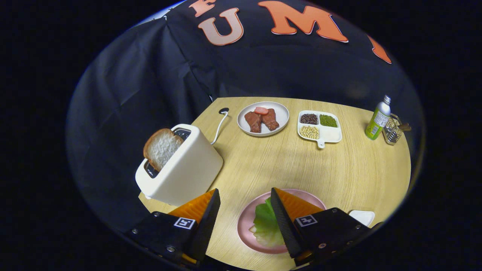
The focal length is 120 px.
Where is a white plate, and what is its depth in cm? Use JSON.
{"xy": [281, 112], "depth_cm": 47.4}
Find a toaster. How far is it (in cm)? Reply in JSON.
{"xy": [174, 184], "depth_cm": 21.4}
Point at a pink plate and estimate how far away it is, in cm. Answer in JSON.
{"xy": [246, 217], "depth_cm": 23.0}
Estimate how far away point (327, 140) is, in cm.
32.5
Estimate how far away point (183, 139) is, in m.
0.25
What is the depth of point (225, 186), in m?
0.32
